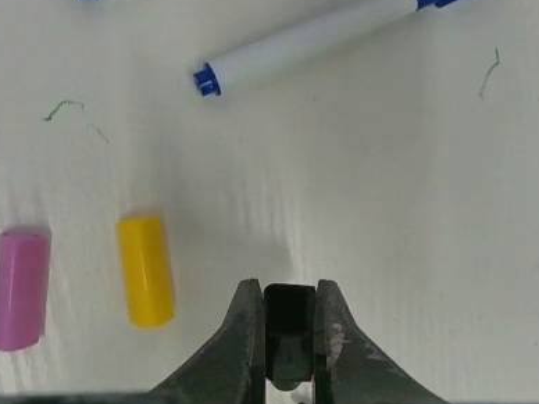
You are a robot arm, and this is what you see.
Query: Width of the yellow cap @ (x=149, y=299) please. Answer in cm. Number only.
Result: 1.2
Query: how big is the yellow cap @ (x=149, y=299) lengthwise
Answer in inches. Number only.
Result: 1.2
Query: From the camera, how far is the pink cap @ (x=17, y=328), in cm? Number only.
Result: 14.2
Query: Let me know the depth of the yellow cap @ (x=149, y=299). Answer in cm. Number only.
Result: 15.1
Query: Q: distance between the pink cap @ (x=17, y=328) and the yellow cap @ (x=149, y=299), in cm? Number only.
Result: 3.4
